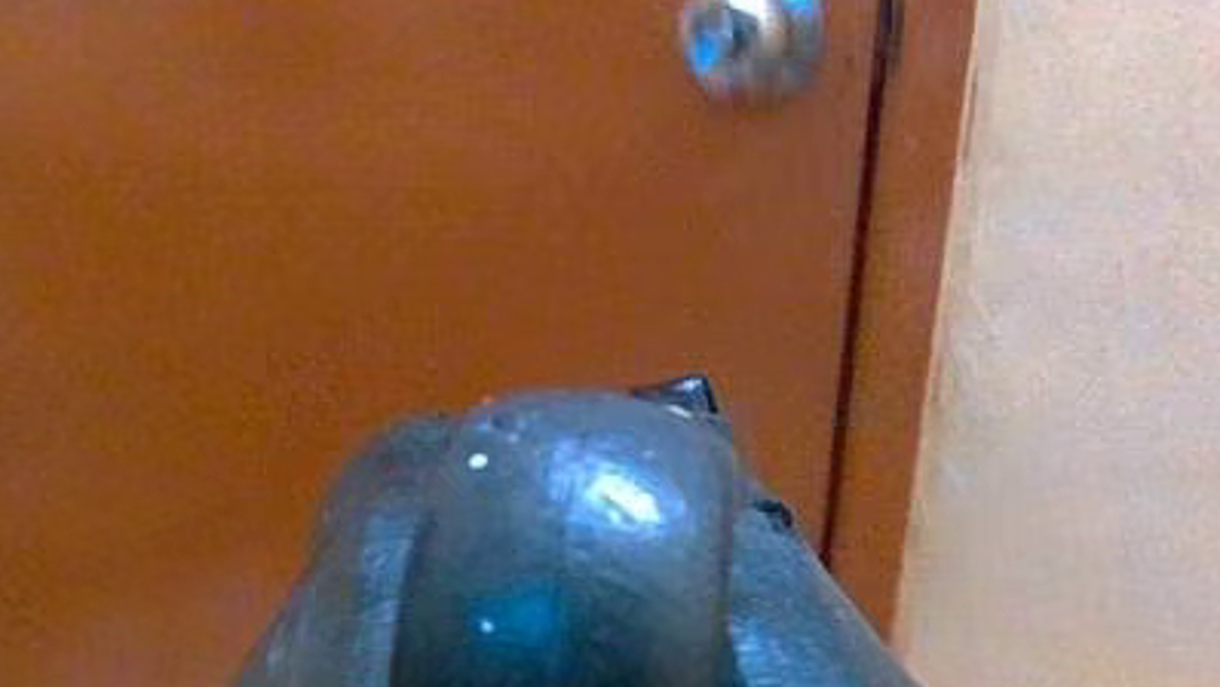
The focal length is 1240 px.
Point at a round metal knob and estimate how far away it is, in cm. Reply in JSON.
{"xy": [746, 26], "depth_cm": 56.2}
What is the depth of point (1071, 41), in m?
0.508
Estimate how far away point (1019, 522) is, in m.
0.570
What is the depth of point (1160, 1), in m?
0.488
